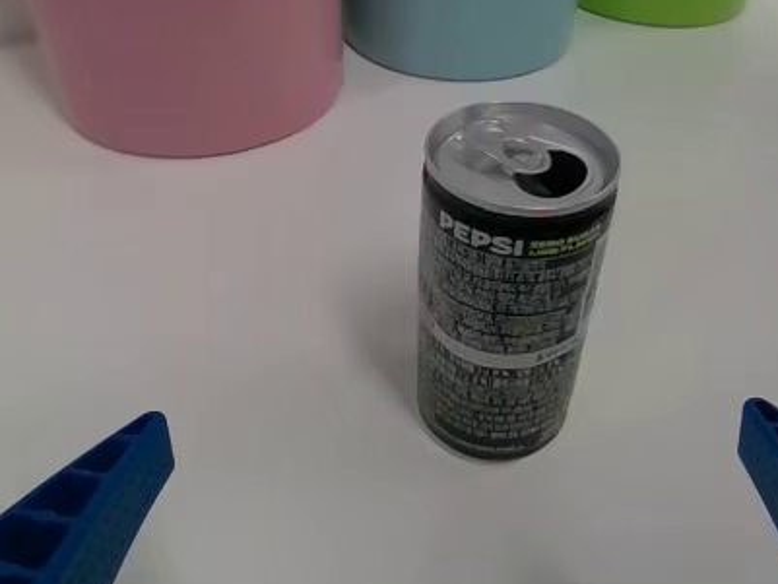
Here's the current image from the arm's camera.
[request] Tell me the width of the can at pixel (511, 305) in the real world. Answer in cm. No need to be exact.
[reply] 5 cm
[request] how long the can at pixel (511, 305) is (cm)? No need to be exact.
[reply] 11 cm
